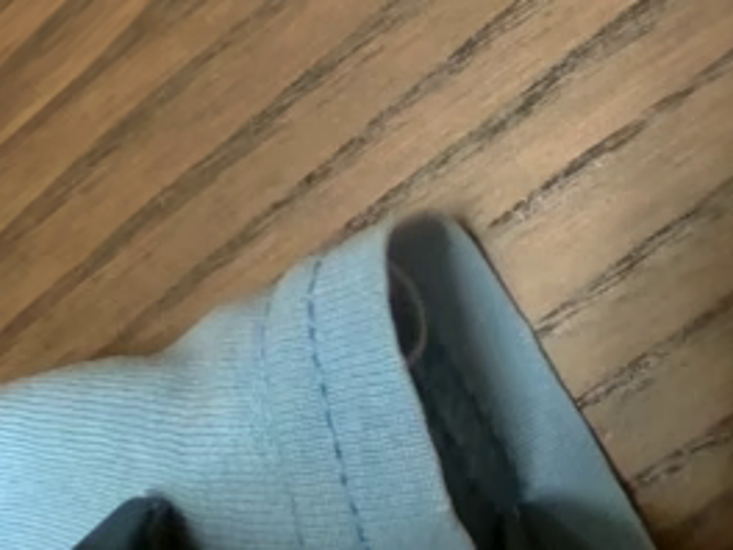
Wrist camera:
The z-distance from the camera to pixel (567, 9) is 10.2 cm.
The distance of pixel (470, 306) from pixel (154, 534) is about 4.1 cm.
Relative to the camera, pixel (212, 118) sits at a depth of 11.6 cm.
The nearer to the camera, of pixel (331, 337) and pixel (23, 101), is pixel (331, 337).
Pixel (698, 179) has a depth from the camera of 9.7 cm.
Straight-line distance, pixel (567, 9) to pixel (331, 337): 4.6 cm.
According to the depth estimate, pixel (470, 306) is 10.2 cm from the camera.
